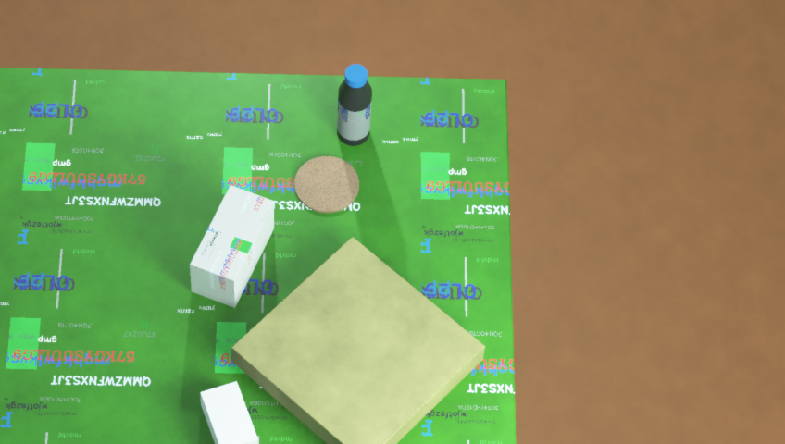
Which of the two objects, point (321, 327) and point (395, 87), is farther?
point (395, 87)

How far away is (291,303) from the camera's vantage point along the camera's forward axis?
3242 mm

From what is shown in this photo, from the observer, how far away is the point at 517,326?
166.87 inches

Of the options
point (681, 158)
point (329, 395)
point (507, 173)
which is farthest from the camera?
point (681, 158)

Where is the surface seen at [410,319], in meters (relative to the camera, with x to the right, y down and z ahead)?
(0.024, 0.129, 3.238)

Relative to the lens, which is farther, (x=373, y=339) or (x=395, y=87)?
(x=395, y=87)

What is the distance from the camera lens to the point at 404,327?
10.602ft

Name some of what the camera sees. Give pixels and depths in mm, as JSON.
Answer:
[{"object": "bottle", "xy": [354, 106], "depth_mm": 3331}, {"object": "box", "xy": [231, 246], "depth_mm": 3242}]

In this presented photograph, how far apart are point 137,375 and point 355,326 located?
0.966 feet

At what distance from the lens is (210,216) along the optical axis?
3.352 m

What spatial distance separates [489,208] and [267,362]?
40.0 cm

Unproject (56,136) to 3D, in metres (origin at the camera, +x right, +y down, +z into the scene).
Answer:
(-0.466, -0.119, 3.406)

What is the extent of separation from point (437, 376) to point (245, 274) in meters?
0.297

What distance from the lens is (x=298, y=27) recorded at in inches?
178.49

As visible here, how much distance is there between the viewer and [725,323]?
4.259 metres

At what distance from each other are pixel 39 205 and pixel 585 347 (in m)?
1.219

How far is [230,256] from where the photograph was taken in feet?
10.610

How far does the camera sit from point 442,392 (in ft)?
10.515
